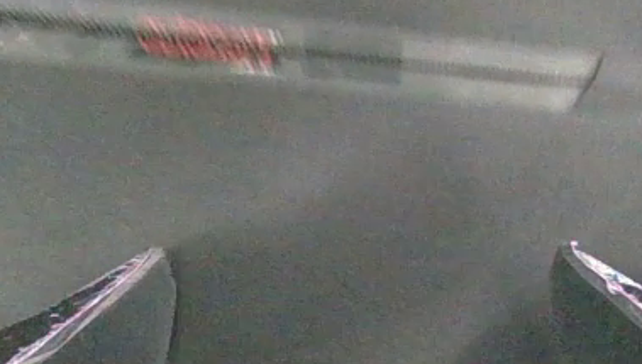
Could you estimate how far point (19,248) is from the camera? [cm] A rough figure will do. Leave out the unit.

16

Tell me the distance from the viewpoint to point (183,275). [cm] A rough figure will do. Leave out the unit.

16

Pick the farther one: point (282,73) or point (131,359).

point (282,73)

